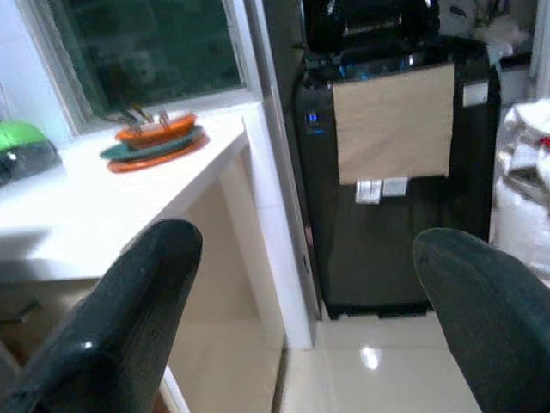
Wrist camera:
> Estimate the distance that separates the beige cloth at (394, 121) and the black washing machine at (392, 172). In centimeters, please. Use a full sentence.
From the beige cloth at (394, 121) to the black washing machine at (392, 172) it is 14.3 cm.
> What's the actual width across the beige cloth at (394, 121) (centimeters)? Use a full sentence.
The span of the beige cloth at (394, 121) from edge to edge is 30.4 cm.
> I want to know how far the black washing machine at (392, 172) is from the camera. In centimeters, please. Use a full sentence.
In this image, the depth of the black washing machine at (392, 172) is roughly 99.9 cm.
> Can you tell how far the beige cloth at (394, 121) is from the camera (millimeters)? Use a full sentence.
From the lens, the beige cloth at (394, 121) is about 940 mm away.
